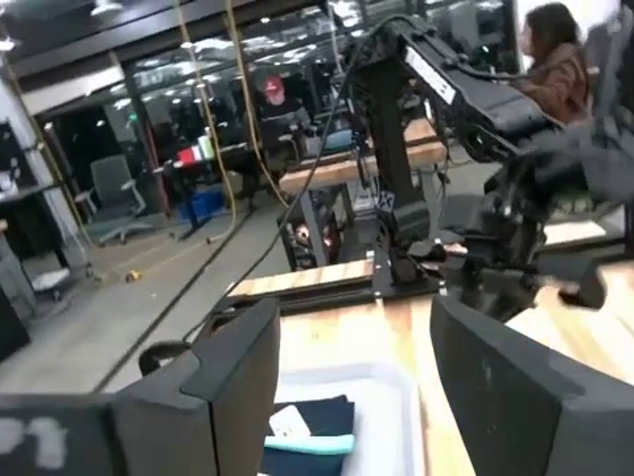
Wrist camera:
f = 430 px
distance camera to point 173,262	4.11 metres
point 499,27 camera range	3.75 metres
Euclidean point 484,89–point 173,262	3.99 metres
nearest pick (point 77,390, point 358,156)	Point 358,156
